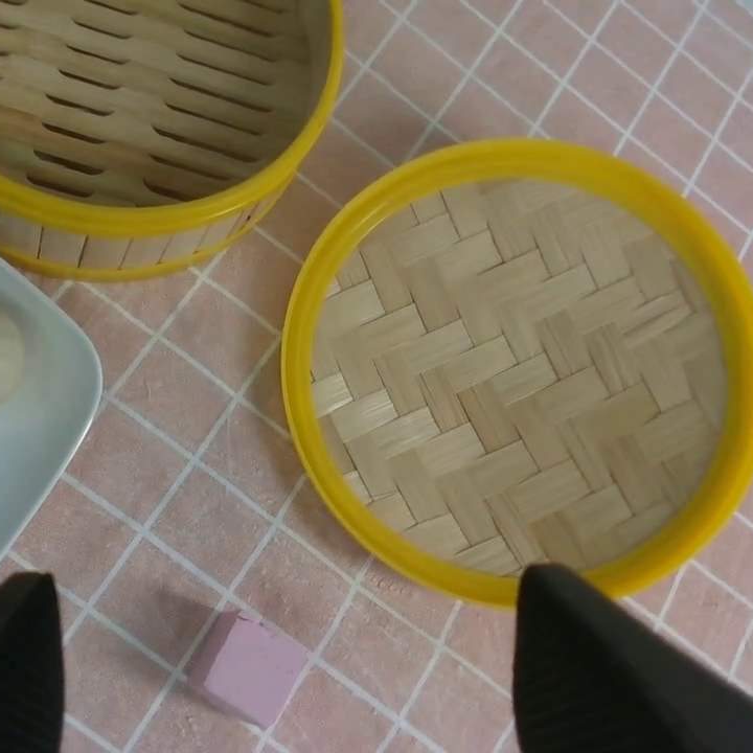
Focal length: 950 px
After a vertical flip of this frame, where would the shallow yellow-rimmed woven disc appear: right or left?
A: right
B: left
A
If pixels are streamed from the bottom row upward, does the small pink cube near column 251, row 657 arrive after the shallow yellow-rimmed woven disc?
A: yes
B: no
B
From the viewpoint of someone standing in front of the camera but facing toward the lens, on which side, left or right, does the shallow yellow-rimmed woven disc sit relative to the small pink cube near column 251, row 657?
A: left
B: right
A
